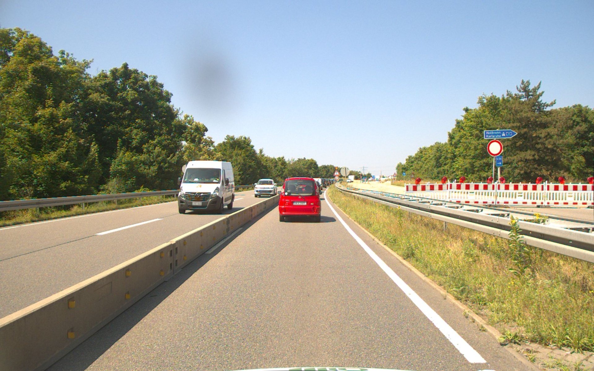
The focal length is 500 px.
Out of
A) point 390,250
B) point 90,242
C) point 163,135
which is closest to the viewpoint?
point 390,250

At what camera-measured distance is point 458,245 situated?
31.1ft

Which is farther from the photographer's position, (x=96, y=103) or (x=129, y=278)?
(x=96, y=103)

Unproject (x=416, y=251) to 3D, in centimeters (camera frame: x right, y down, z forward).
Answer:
(224, 128, 973)

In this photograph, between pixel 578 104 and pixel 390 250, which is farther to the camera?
pixel 578 104

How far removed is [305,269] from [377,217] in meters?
7.80

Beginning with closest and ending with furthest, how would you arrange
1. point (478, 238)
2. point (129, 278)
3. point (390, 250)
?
1. point (129, 278)
2. point (478, 238)
3. point (390, 250)

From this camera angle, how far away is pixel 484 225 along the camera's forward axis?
8.42 meters

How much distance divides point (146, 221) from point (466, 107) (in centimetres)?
6549

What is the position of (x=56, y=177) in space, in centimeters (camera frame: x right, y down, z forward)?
(-1455, -26, 2958)

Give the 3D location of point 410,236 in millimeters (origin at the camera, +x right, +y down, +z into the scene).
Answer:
(2575, 1225, 11866)

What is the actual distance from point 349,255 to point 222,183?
49.1 ft

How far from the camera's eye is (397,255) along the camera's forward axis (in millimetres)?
10334

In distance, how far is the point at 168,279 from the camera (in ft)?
25.3

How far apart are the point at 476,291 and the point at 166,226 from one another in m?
12.3

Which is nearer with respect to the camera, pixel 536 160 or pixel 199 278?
pixel 199 278

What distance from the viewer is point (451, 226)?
11.2 metres

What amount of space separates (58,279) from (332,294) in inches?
168

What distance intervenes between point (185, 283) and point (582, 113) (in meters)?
66.5

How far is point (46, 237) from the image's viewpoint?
13119 mm

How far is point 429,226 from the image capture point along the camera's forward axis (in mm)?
12434

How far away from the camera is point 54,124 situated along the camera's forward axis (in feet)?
100

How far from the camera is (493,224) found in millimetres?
8094
